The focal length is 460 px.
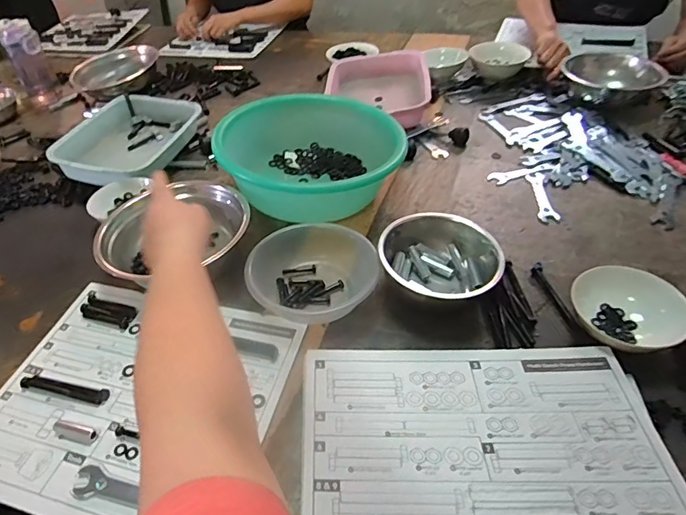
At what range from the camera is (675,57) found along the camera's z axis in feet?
4.33

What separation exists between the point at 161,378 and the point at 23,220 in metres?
0.85

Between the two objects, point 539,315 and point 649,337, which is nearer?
point 649,337

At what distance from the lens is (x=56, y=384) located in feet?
1.94

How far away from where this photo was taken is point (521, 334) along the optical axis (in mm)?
665

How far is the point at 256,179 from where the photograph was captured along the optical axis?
0.76m

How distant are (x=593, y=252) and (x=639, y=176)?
0.900ft

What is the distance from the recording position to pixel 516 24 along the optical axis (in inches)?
59.79

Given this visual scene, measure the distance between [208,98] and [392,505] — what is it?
1196mm

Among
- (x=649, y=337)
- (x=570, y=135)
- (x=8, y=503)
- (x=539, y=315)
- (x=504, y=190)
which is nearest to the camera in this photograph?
(x=8, y=503)

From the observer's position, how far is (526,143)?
1074 mm

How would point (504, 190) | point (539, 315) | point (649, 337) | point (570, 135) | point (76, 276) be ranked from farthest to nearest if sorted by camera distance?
point (570, 135) > point (504, 190) > point (76, 276) > point (539, 315) > point (649, 337)

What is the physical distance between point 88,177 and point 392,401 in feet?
2.56

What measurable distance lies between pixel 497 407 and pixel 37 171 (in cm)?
109.1

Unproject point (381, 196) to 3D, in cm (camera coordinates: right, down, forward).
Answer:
(7.0, -11.6, 92.1)

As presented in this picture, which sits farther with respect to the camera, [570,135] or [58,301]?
[570,135]

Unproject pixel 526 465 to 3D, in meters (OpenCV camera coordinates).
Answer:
(0.193, 0.224, 0.504)

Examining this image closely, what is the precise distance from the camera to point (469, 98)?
48.58 inches

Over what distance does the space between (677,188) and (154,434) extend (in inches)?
40.24

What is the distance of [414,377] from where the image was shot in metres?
0.58

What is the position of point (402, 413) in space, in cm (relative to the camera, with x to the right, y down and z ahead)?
(6.8, 18.5, 54.7)

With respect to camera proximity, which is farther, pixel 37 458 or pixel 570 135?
pixel 570 135

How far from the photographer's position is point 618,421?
54.5 centimetres
